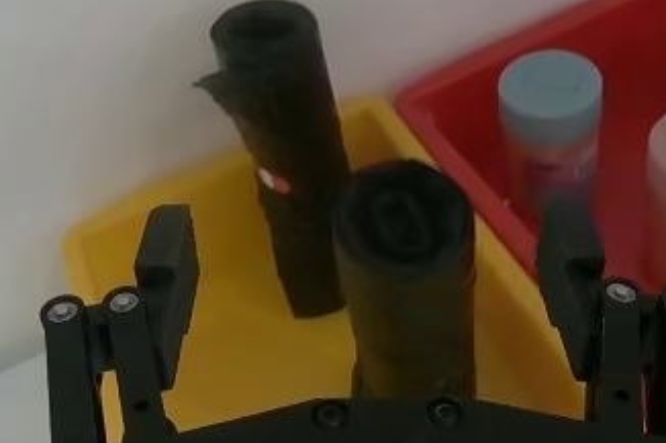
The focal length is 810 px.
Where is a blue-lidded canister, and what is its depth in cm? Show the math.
Pixel: (550, 88)
Edge pixels: (505, 133), (597, 133)
Size in the image = 597 - 505 = 92 px
Actual size ≈ 4.3 cm
Distance = focal length * actual size / size in the image = 810 * 4.3 / 92 = 37.9 cm
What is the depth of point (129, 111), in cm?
37.3
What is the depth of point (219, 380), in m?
0.407
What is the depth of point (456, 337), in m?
0.264
